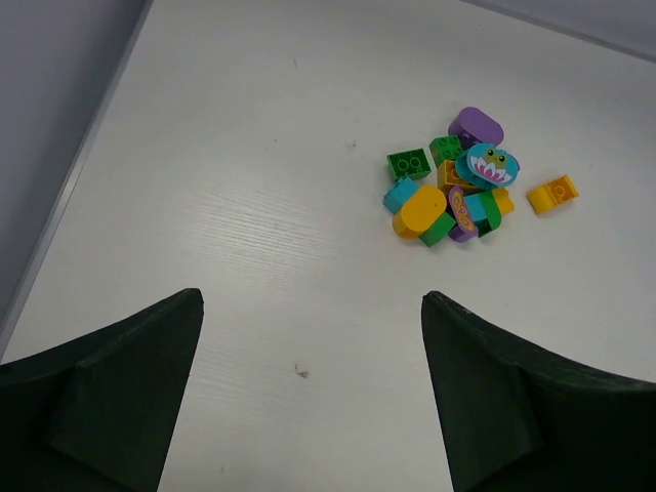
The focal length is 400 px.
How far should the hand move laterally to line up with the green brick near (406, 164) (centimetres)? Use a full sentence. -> I need to move sideways to line up with the green brick near (406, 164), and the move is 10.0 centimetres to the right.
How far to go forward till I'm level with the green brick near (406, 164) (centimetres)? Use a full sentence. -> Projected onto the approach axis, the distance from the fingertips to the green brick near (406, 164) comes to 29.5 centimetres.
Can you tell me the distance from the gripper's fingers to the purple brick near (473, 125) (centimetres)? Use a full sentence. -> The purple brick near (473, 125) sits 42.4 centimetres from the gripper's fingertips.
